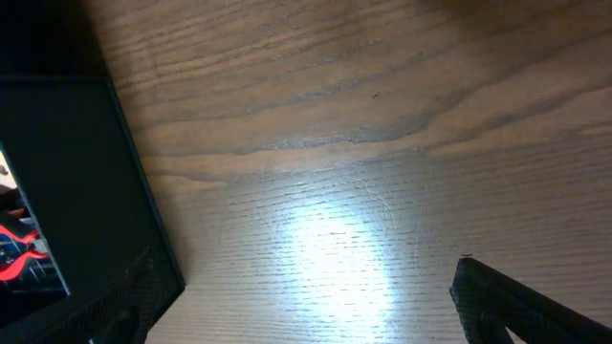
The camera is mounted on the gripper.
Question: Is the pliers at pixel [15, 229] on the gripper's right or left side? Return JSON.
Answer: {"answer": "left"}

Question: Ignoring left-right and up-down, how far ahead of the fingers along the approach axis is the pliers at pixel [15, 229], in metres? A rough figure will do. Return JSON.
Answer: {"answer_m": 0.13}

